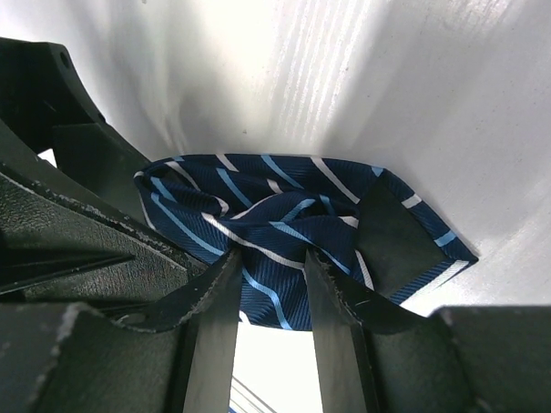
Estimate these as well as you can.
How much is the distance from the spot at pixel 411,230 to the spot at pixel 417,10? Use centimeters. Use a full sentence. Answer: A string stretched from the spot at pixel 411,230 to the spot at pixel 417,10 would measure 7.6cm.
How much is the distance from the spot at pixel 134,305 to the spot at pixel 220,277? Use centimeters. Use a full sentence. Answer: A string stretched from the spot at pixel 134,305 to the spot at pixel 220,277 would measure 5.0cm.
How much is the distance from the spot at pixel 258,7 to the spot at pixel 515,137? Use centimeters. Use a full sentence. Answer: A string stretched from the spot at pixel 258,7 to the spot at pixel 515,137 would measure 9.8cm.
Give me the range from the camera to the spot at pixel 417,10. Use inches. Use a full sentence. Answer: The depth of the spot at pixel 417,10 is 4.0in.
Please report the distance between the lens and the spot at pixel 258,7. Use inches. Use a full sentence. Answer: The spot at pixel 258,7 lies at roughly 5.0in from the camera.
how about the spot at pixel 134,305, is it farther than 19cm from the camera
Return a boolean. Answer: false
